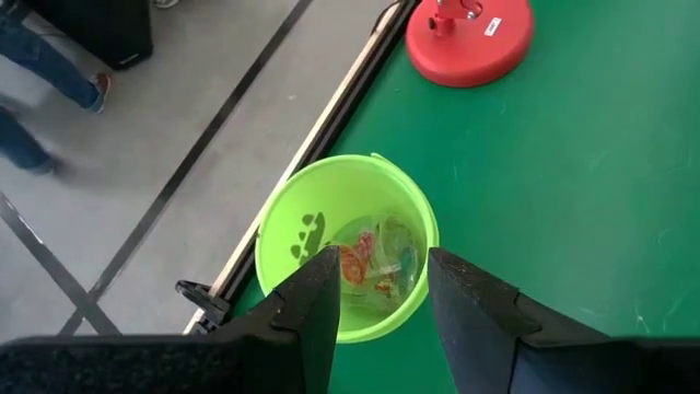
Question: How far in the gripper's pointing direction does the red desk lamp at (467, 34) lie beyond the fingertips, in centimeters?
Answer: 35.7cm along the approach axis.

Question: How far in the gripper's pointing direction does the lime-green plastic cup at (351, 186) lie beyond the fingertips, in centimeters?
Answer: 23.1cm along the approach axis.

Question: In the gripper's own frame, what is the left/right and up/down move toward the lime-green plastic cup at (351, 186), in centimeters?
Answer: It's 1.3cm left and 5.0cm down.

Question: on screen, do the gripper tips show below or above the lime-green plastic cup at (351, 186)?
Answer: In the 2D image, the gripper tips are below the lime-green plastic cup at (351, 186).

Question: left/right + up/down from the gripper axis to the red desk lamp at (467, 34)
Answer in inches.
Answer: Shift 4.8in right and 3.8in up.

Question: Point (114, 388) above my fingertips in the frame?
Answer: No.

